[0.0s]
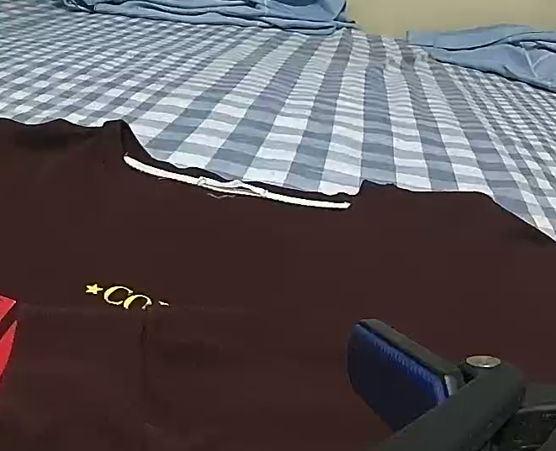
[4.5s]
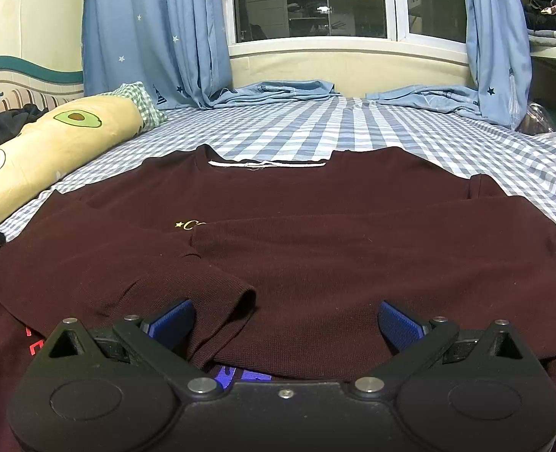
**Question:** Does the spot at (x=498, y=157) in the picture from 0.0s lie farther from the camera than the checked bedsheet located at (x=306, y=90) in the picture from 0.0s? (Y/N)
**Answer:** N.

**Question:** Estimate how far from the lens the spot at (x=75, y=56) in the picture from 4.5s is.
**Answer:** Estimated at 110.6 cm.

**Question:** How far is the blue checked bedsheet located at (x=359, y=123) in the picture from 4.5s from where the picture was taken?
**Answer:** I'd say 65.2 cm.

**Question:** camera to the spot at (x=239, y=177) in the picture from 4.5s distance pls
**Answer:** Estimated at 36.3 cm.

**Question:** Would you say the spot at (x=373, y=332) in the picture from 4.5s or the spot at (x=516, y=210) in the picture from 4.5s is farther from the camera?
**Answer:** My answer is the spot at (x=516, y=210) in the picture from 4.5s.

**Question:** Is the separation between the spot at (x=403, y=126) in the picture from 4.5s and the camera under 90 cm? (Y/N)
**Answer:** Y.

